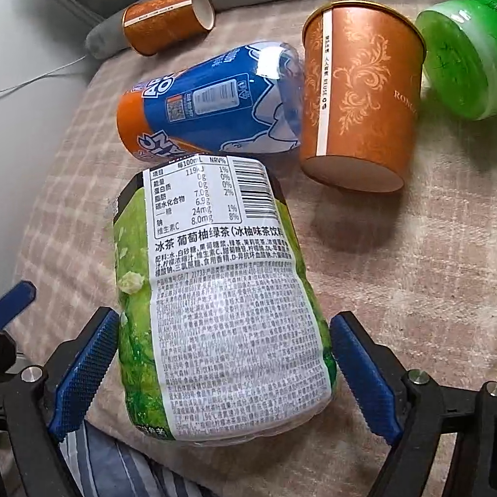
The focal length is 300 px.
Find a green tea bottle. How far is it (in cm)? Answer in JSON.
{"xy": [220, 310], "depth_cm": 8.4}
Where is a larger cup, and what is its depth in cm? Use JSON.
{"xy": [361, 98], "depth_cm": 10.4}
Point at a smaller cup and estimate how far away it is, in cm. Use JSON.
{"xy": [169, 22], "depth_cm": 25.0}
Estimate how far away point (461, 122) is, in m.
0.124
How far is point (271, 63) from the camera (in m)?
0.129
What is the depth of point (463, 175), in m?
0.118
